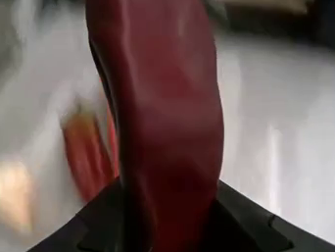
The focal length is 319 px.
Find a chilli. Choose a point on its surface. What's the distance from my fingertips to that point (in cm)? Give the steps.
Where the fingertips would meet: pixel (163, 191), depth ~ 10.9 cm
Chilli: pixel (160, 236), depth ~ 7.9 cm
Forward = object depth - fingertip depth = 7.9 - 10.9 = -3.0 cm
Right of the fingertips ~ -0.4 cm
Down from the fingertips ~ 0.6 cm
Straight-line distance = sqrt(forward**2 + right**2 + down**2) = sqrt((-3.0)**2 + (-0.4)**2 + 0.6**2) = 3.1 cm
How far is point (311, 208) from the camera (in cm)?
26.9
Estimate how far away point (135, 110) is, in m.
0.07
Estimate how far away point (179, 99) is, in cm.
7.2
